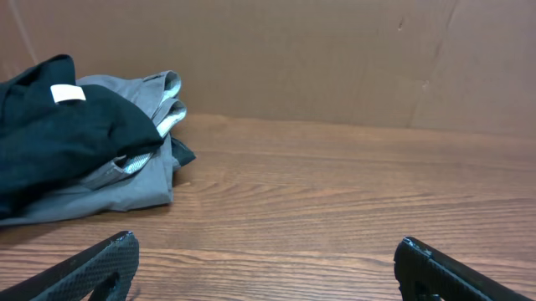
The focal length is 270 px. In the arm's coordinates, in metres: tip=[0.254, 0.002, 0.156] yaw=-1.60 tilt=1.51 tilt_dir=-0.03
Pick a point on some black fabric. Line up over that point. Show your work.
Black fabric: pixel (62, 137)
Spot straight below the gripper: below the image
Offset right in the image ~ -0.211 m
Offset up in the image ~ 0.185 m
Image right, in the arm's axes = (cos(yaw), sin(yaw)) = (cos(-1.60), sin(-1.60)) = (-0.029, -1.000)
Image up, in the arm's axes = (-sin(yaw), cos(yaw)) = (1.000, -0.029)
Move = offset right * image right + offset up * image up = -0.211 * (-0.029, -1.000) + 0.185 * (1.000, -0.029) = (0.191, 0.206) m
Target = tip + move = (0.254, 0.002) + (0.191, 0.206) = (0.445, 0.208) m
Length of the move = sqrt(0.191**2 + 0.206**2) = 0.281 m
Lined up to begin with (within 0.02 m)? 0.281 >= 0.02, so no
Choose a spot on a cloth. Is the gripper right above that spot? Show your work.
Cloth: pixel (127, 186)
Spot straight below the gripper: below the image
Offset right in the image ~ -0.150 m
Offset up in the image ~ 0.183 m
Image right, in the arm's axes = (cos(yaw), sin(yaw)) = (cos(-1.60), sin(-1.60)) = (-0.029, -1.000)
Image up, in the arm's axes = (-sin(yaw), cos(yaw)) = (1.000, -0.029)
Move = offset right * image right + offset up * image up = -0.150 * (-0.029, -1.000) + 0.183 * (1.000, -0.029) = (0.187, 0.145) m
Target = tip + move = (0.254, 0.002) + (0.187, 0.145) = (0.441, 0.147) m
Length of the move = sqrt(0.187**2 + 0.145**2) = 0.237 m
Lined up (within 0.02 m)? 0.237 >= 0.02, so no
